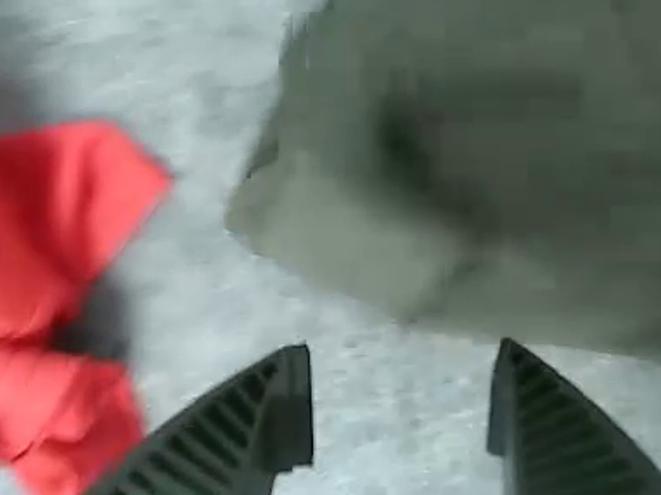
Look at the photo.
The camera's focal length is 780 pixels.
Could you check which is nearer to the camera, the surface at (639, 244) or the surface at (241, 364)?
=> surface at (639, 244)
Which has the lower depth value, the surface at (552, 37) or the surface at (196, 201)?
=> surface at (552, 37)
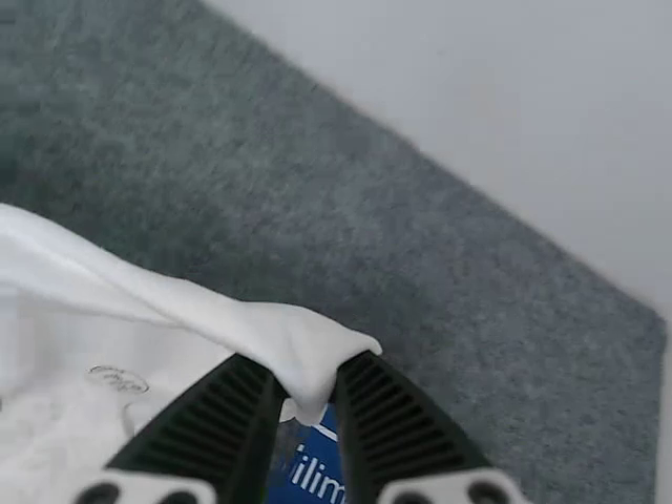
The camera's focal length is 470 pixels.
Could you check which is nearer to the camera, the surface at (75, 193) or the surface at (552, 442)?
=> surface at (75, 193)
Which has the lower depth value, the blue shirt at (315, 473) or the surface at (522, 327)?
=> blue shirt at (315, 473)
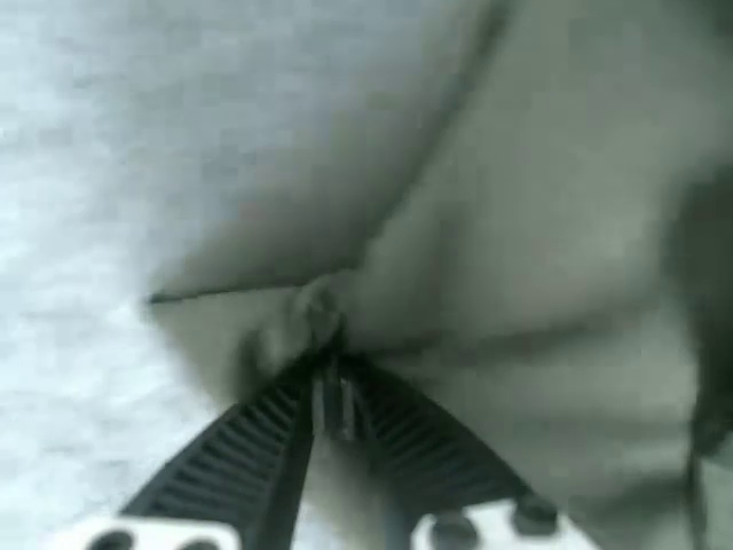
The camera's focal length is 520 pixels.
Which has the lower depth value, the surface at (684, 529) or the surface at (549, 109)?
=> surface at (549, 109)
